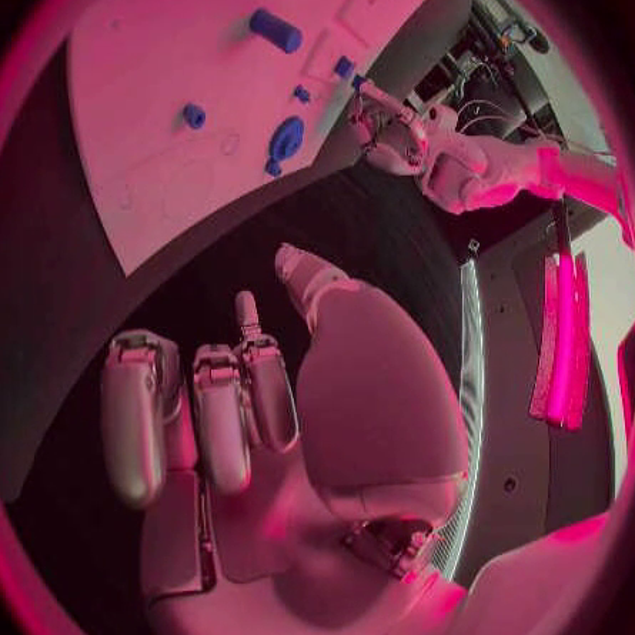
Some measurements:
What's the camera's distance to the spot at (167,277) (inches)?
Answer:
9.7 inches
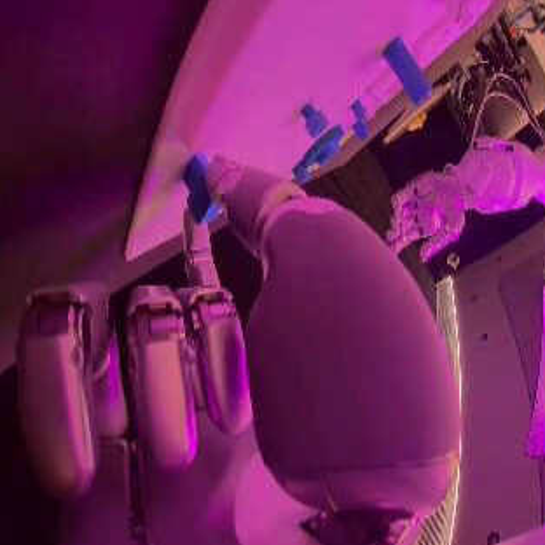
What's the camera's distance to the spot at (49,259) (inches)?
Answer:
3.6 inches
